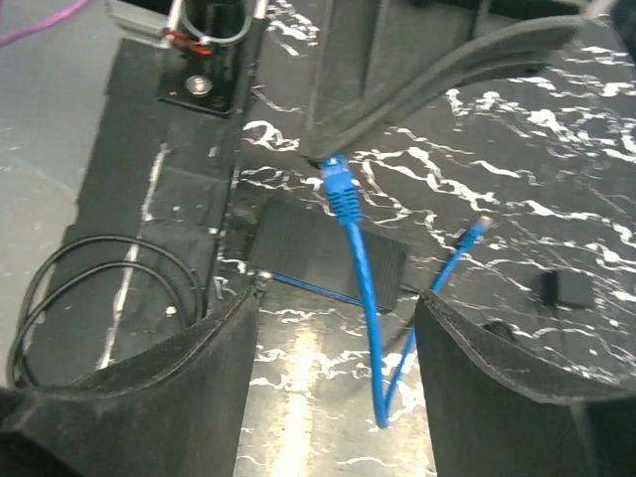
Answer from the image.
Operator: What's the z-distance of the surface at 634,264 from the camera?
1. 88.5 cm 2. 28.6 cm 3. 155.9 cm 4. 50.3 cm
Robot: 4.
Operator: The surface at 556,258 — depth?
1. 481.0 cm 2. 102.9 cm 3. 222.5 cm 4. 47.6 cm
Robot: 4.
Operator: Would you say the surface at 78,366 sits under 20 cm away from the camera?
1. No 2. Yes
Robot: 1.
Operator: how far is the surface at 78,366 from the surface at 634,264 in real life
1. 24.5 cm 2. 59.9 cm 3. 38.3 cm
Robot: 2.
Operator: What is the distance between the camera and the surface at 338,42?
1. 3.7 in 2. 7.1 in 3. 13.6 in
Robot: 2.
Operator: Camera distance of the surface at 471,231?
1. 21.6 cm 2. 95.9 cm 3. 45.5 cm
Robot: 3.
